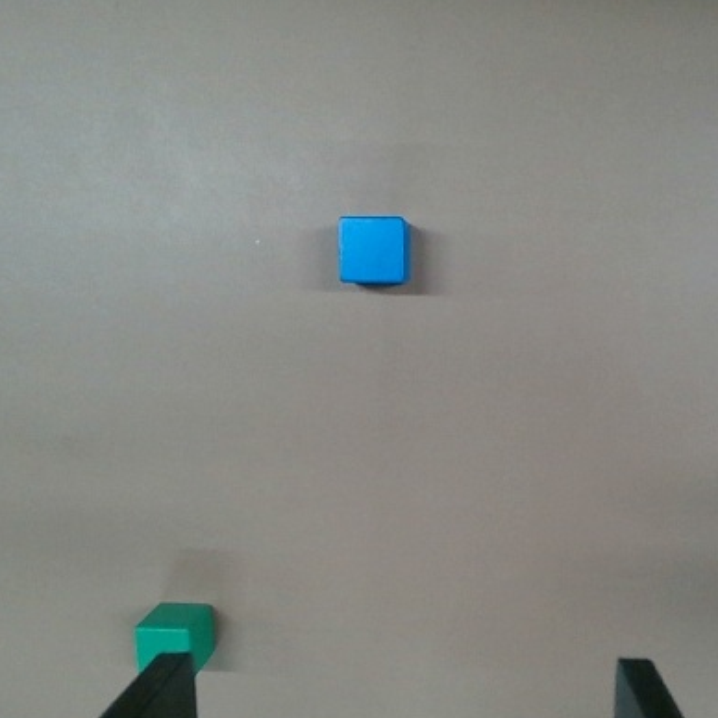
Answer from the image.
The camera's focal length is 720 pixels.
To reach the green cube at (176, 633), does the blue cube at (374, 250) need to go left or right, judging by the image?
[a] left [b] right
[a]
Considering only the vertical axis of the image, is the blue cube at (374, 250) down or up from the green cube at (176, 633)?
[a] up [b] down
[a]
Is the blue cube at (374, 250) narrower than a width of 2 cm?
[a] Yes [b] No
[b]
